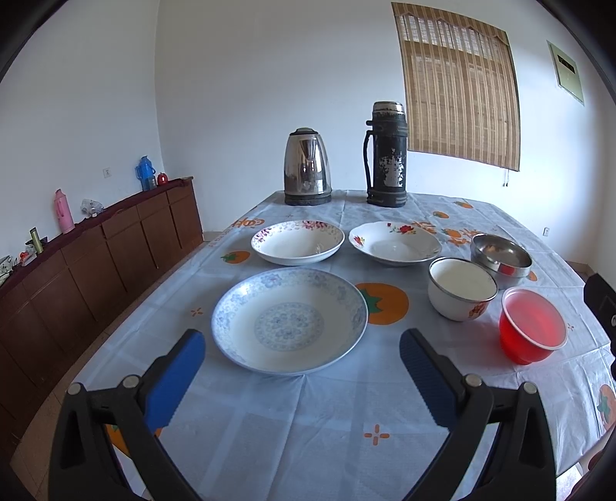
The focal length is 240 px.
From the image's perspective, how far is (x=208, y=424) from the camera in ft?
0.55

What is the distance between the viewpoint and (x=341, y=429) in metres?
0.16

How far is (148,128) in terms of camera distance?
191.5cm

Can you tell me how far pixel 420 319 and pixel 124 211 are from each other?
2080 mm

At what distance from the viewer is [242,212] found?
2346 millimetres

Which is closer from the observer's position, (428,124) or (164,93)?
(428,124)

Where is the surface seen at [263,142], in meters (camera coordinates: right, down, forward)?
(-0.338, -1.100, 1.922)

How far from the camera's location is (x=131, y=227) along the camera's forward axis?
62.56 inches

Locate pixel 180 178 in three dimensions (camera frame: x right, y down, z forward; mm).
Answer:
(-1364, -966, 2296)

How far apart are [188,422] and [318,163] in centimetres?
72.1

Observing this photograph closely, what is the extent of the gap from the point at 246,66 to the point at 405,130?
1909 mm

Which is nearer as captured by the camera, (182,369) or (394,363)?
(182,369)

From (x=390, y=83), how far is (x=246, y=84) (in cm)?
127.2

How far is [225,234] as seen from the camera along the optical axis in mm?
558

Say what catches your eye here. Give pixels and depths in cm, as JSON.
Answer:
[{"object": "black thermos flask", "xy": [386, 154], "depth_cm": 60.9}, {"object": "blue-patterned plate", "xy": [289, 320], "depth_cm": 28.4}, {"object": "kettle", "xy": [307, 168], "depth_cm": 68.9}, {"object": "table", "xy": [270, 432], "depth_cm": 16.5}]

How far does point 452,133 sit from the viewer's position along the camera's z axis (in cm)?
146.2

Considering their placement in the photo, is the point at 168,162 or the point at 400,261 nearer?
the point at 400,261

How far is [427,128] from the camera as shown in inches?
60.01
